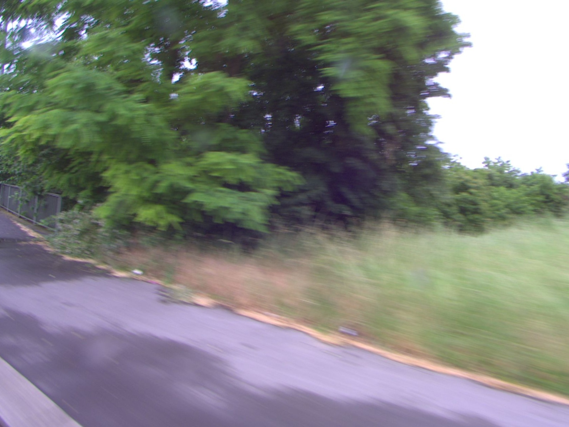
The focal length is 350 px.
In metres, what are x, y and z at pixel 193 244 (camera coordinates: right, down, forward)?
(-1.71, 0.58, 6.80)

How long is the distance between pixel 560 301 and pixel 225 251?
539 centimetres

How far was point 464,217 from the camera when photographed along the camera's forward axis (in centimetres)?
1350

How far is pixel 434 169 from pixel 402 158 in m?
0.83

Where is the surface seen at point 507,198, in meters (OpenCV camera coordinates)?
(10.12, -0.65, 15.35)

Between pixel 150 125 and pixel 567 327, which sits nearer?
pixel 567 327

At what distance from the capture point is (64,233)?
7.75 m

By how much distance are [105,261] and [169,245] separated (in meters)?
1.26

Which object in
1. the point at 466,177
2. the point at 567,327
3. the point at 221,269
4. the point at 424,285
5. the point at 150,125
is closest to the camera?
the point at 567,327

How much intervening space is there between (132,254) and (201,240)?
4.25 ft

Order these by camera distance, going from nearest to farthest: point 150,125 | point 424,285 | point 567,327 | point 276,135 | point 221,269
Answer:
point 567,327, point 424,285, point 221,269, point 150,125, point 276,135

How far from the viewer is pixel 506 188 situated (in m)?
19.7

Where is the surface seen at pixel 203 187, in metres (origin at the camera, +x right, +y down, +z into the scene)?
(-1.36, -0.42, 6.05)

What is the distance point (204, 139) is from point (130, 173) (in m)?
1.43

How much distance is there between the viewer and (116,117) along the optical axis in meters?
5.13

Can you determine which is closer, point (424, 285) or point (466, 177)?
point (424, 285)

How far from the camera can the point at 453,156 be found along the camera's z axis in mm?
8438

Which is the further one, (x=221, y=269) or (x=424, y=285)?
(x=221, y=269)

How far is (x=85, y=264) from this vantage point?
21.4 feet

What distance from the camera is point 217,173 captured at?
592cm

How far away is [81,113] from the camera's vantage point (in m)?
5.38

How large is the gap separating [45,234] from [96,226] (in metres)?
2.88

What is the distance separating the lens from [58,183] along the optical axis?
9000mm
